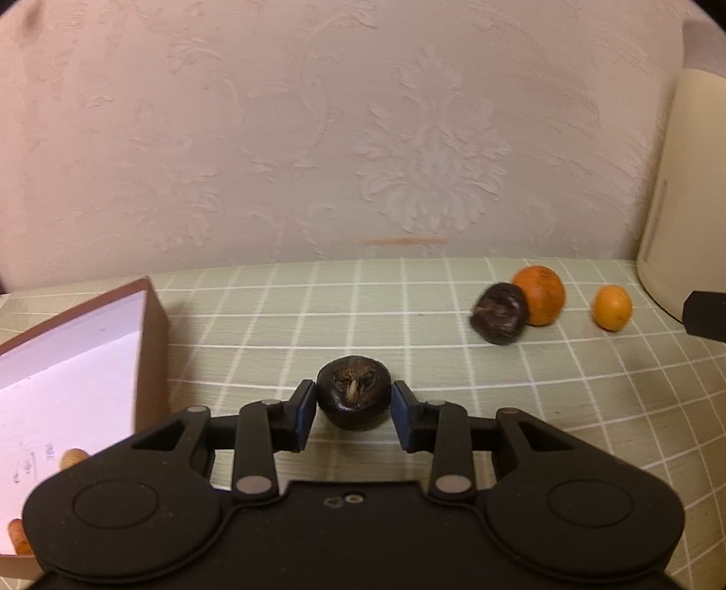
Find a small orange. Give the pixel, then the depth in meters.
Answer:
[611, 307], 0.190 meters

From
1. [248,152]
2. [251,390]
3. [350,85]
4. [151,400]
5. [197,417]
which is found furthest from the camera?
[248,152]

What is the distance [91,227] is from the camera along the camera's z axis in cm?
32.0

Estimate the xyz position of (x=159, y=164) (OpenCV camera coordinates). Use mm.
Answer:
(-198, -143, 276)

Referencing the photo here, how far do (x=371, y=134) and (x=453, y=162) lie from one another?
74 millimetres

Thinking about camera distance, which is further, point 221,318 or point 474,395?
point 221,318

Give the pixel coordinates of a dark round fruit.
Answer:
(354,398)

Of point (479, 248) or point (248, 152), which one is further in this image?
point (479, 248)

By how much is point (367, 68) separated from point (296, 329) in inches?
8.41

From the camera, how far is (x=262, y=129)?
257mm

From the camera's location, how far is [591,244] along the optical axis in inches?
11.48

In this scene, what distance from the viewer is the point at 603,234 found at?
282mm

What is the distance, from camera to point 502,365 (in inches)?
7.64

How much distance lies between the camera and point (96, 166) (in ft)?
0.893

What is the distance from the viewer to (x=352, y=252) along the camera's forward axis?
0.325 m

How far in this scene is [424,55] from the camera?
21.0 centimetres

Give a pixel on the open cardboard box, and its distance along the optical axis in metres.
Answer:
[152, 327], 0.208 metres

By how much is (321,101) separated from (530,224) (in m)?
0.222

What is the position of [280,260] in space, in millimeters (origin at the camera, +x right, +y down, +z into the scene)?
(-78, -48, 337)

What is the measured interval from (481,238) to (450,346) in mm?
144
